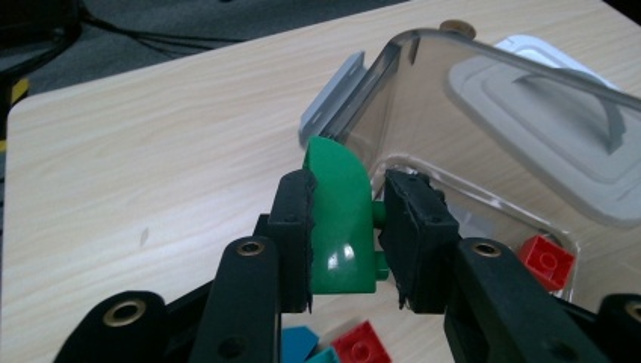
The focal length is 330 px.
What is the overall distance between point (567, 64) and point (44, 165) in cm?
59.9

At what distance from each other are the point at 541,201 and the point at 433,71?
0.18 metres

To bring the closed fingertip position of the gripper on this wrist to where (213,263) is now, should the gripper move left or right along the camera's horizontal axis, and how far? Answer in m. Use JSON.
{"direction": "left", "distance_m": 0.100}

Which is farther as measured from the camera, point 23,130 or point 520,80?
point 23,130

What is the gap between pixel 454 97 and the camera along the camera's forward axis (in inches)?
10.78

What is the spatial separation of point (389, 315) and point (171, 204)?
0.707ft

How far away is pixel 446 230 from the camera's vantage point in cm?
7.6

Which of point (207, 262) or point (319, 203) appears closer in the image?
point (319, 203)

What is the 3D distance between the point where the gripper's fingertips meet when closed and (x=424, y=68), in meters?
0.19

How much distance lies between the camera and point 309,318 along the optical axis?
0.26 metres

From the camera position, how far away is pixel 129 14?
145.5 centimetres

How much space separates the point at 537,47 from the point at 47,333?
0.59 meters

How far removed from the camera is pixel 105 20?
1.43 meters

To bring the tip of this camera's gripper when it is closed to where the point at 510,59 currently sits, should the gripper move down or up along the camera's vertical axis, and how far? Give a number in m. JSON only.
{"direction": "up", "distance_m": 0.092}

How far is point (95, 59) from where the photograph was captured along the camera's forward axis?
1.30 meters

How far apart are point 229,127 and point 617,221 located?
388 millimetres

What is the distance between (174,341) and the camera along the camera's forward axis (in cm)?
6.3

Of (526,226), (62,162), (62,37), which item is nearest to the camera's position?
(526,226)

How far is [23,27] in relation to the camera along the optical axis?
123.9 centimetres

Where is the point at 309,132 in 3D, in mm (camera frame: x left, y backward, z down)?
(7, -211, -32)

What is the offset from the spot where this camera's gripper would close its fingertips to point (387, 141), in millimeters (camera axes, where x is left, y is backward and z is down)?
(-57, -212, -47)

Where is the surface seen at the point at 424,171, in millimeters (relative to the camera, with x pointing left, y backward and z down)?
(-104, -330, -10)

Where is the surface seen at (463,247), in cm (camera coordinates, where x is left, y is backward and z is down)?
(-3.1, -7.1, 1.4)

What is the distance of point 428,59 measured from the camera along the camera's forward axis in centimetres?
25.0

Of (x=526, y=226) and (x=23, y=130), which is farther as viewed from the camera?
(x=23, y=130)

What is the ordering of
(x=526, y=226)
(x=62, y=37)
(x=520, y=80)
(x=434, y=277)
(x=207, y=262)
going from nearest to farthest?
1. (x=434, y=277)
2. (x=520, y=80)
3. (x=207, y=262)
4. (x=526, y=226)
5. (x=62, y=37)

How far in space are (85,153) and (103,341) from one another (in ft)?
1.15
